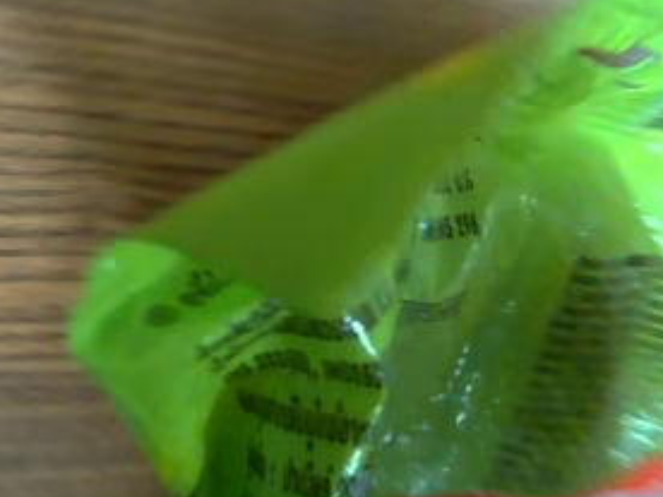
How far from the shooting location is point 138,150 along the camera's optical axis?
109 millimetres

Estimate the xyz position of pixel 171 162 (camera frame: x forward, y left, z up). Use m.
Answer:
(0.112, 0.023, 0.013)

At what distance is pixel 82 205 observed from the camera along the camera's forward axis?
0.352 ft

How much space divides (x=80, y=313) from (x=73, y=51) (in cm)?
3.6

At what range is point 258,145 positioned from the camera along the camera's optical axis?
0.118m

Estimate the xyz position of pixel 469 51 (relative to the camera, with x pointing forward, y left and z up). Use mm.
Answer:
(131, -23, 33)

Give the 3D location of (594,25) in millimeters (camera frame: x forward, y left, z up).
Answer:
(112, -37, 32)

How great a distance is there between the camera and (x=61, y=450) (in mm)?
115

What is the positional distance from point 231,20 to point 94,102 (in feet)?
0.075

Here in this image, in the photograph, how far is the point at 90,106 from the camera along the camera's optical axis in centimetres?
10.4

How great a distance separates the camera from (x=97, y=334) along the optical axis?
0.099 m

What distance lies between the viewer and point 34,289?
0.351 ft

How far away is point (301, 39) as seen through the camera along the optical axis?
0.116m

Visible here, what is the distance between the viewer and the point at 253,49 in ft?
0.372
